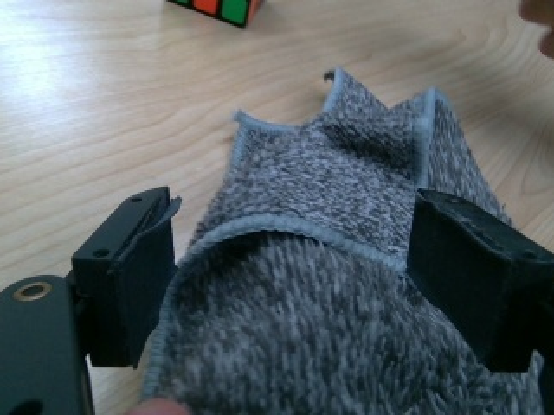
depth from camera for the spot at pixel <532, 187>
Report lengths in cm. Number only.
22.4
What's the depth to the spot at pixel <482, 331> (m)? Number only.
0.074
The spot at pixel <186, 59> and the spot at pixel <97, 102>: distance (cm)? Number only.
6.0
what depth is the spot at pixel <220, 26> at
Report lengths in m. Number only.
0.233
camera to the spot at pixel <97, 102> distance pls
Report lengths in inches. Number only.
6.5
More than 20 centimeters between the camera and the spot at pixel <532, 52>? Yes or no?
Yes
